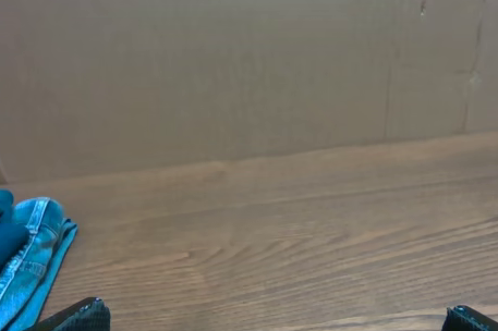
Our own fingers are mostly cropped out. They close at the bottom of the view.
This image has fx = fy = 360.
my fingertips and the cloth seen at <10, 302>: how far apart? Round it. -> Roughly 13 inches
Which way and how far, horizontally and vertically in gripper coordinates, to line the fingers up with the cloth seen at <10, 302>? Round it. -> Left by 9 inches, then down by 6 inches
